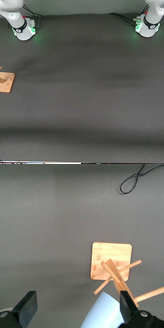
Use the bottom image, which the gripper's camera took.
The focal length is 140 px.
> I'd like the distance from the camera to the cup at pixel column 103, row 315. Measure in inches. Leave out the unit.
11.5
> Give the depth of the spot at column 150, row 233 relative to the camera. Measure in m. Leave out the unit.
0.564
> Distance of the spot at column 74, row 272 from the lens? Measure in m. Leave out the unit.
0.608
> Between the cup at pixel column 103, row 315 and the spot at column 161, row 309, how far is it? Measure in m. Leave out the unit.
0.478
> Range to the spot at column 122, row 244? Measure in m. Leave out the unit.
0.567
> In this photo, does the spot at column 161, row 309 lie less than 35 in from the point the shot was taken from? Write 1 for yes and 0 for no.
1
